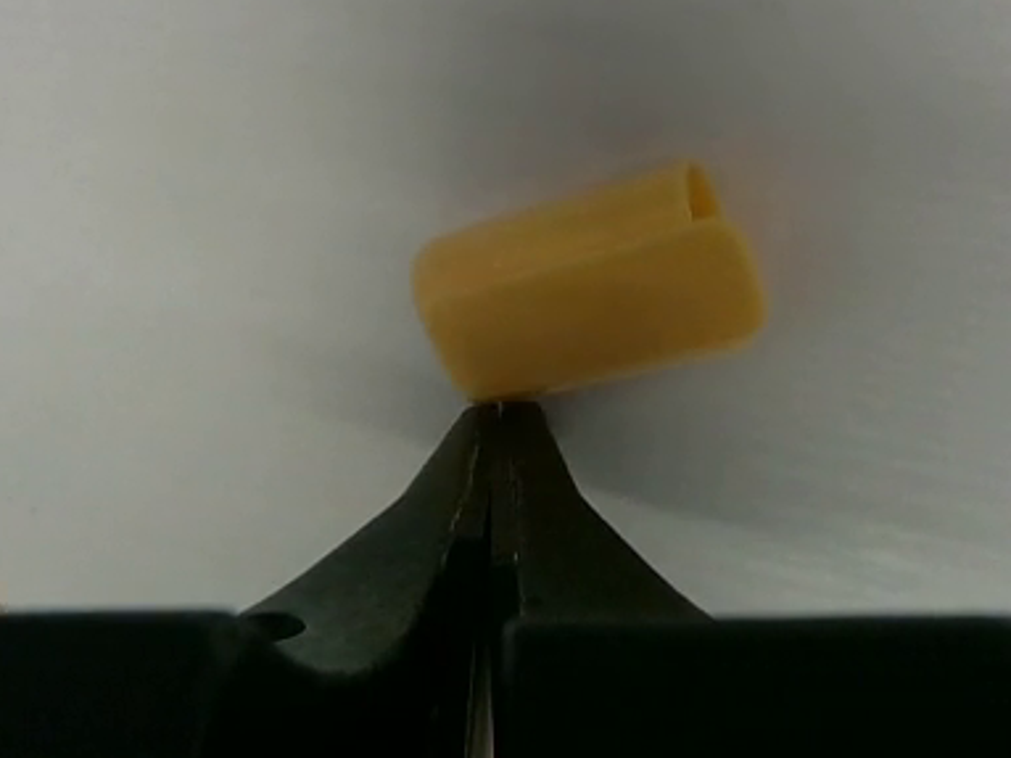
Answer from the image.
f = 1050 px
will need to grip the yellow marker at <621, 278>, how wide is it
[inches] Format: JSON
=> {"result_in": 0.9}
What's the camera depth reading for the yellow marker at <621, 278> in inches? Format: JSON
=> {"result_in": 4.9}
